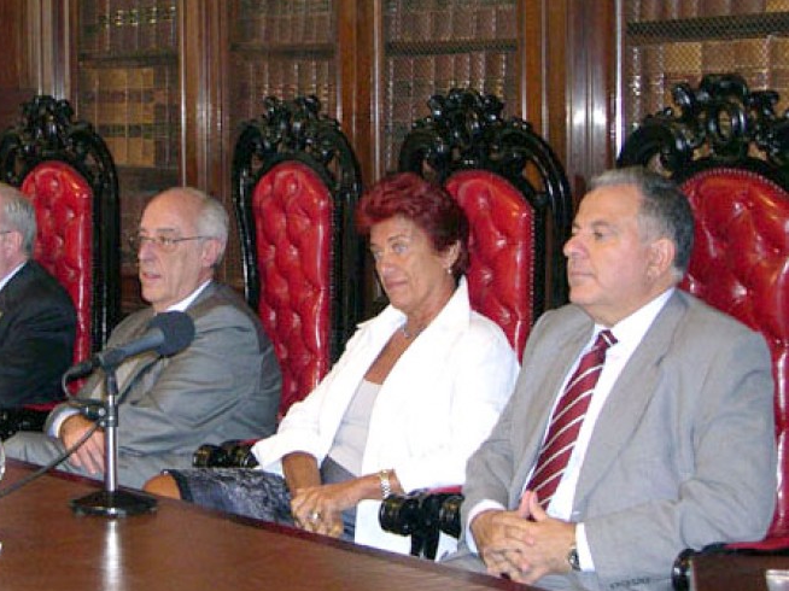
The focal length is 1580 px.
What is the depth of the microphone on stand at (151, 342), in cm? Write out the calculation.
Edge pixels: (158, 313), (112, 517)
Physical span: about 35.3 cm
Span in the image = sqrt((158 - 112)^2 + (517 - 313)^2) = 209 px
Depth = focal length * physical span / span in the image = 1580 * 35.3 / 209 = 266.9 cm
